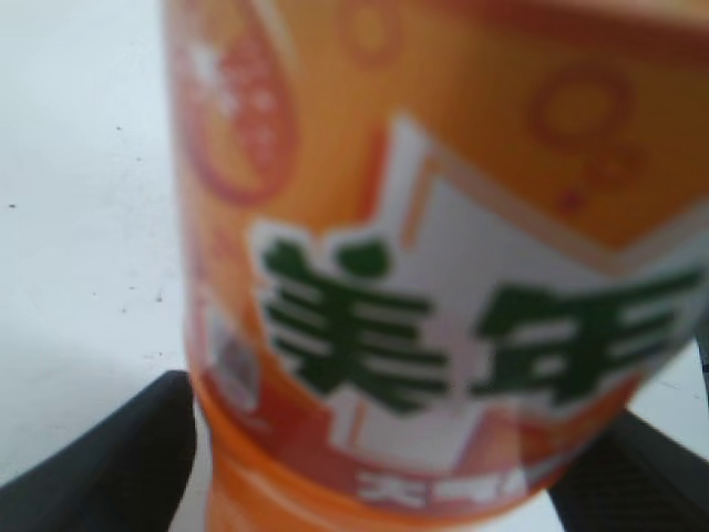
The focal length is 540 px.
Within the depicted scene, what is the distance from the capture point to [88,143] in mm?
263

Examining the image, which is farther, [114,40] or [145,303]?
[114,40]

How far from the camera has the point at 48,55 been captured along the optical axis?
30.8cm

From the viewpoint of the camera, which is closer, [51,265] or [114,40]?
[51,265]

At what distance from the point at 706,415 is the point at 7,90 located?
351 millimetres

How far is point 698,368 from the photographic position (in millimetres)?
222

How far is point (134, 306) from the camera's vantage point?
20.5 centimetres

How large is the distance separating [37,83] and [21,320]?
0.510 ft

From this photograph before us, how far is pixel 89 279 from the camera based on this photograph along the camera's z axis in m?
0.210

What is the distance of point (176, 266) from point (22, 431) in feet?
0.252

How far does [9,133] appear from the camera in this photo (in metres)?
0.260

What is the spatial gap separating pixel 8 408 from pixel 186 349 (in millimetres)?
56

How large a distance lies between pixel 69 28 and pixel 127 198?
0.158 m

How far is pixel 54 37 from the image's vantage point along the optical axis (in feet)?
1.056

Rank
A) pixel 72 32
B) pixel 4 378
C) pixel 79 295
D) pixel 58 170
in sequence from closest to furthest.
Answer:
pixel 4 378, pixel 79 295, pixel 58 170, pixel 72 32

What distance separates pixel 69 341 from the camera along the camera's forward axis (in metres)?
0.191

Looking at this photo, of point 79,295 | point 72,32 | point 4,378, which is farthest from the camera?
point 72,32

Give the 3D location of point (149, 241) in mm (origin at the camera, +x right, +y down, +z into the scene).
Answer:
(-85, -3, 228)

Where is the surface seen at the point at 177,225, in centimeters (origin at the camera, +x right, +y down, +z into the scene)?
(-7.6, -1.0, 23.4)

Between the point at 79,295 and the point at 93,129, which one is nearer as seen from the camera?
the point at 79,295

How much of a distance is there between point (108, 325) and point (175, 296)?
0.025m

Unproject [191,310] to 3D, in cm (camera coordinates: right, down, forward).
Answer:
(-6.1, 2.3, 20.4)

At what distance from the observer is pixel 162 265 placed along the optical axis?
0.721ft
